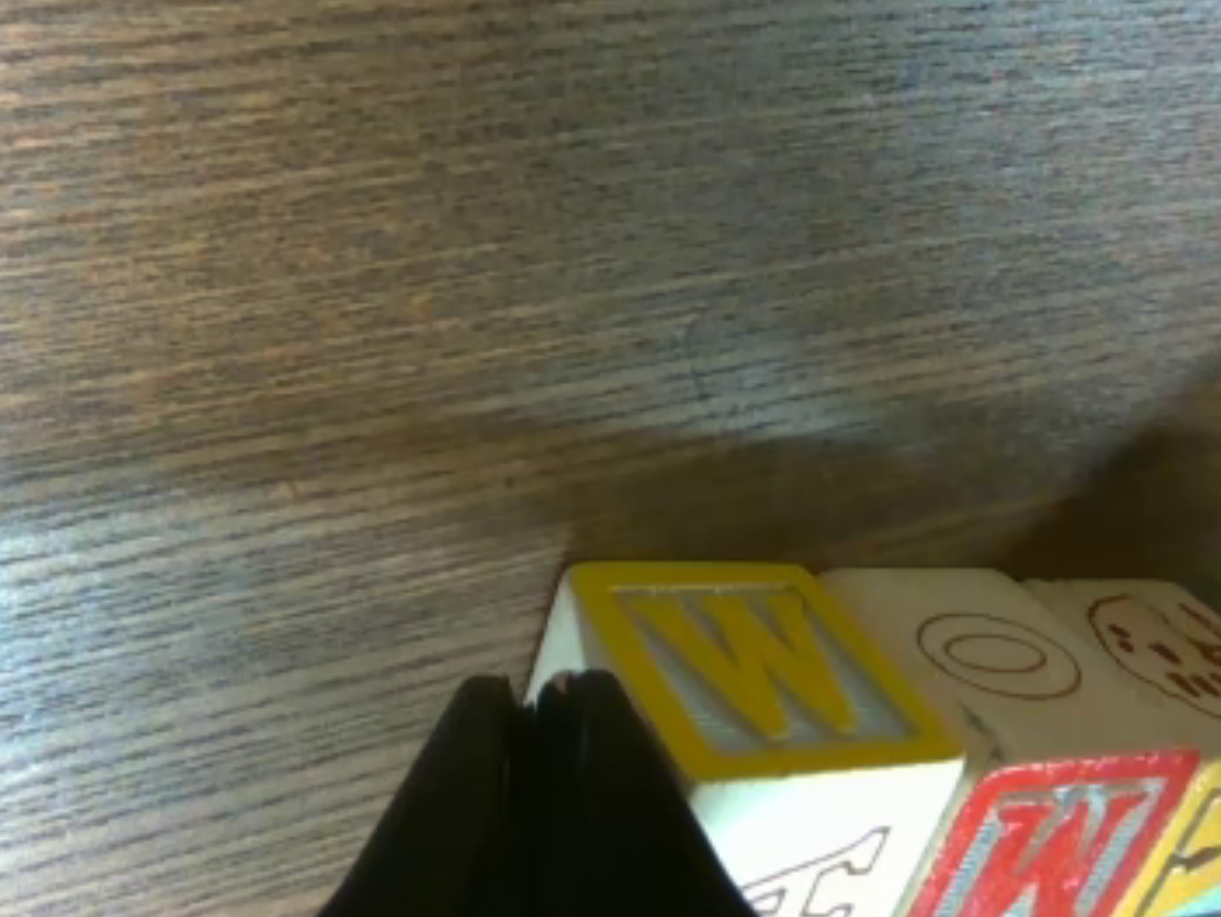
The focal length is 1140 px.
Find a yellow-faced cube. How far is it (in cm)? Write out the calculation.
Position in the image: (811, 751)
Opposite edges: (598, 564), (915, 873)
Size in the image = √((915 - 598)² + (873 - 564)²) = 443 px
True size ≈ 4.0 cm
Distance from the camera = focal length · true size / size in the image = 1140 · 4.0 / 443 = 10.3 cm
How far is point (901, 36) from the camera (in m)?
0.10
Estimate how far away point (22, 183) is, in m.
0.08
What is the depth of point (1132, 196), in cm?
11.7
